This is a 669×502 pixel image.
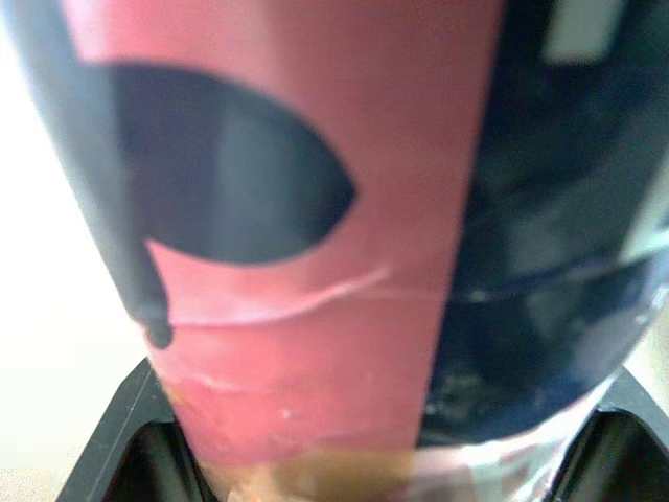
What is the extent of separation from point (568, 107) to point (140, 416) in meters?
0.070

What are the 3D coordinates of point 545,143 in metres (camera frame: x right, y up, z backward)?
(0.021, 0.011, -0.042)

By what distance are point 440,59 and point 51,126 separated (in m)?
0.050

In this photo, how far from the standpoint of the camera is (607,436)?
0.207 feet

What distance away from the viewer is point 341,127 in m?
0.039

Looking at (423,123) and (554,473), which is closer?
(423,123)

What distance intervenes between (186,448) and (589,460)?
0.065 metres

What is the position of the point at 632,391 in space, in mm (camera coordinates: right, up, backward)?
(47, -22, -64)

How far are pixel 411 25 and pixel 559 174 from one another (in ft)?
0.072

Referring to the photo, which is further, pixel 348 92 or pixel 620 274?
pixel 620 274

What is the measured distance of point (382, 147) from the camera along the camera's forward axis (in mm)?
40

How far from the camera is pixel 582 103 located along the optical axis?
0.042m

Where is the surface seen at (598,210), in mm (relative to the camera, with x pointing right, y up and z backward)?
(30, 5, -47)

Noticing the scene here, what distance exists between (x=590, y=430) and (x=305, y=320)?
50 millimetres

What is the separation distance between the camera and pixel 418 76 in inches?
1.50

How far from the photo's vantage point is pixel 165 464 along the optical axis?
0.064 metres

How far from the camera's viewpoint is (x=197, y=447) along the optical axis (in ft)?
0.210

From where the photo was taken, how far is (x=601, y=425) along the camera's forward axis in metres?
0.063

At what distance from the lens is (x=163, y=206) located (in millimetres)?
47

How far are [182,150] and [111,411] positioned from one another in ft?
0.149
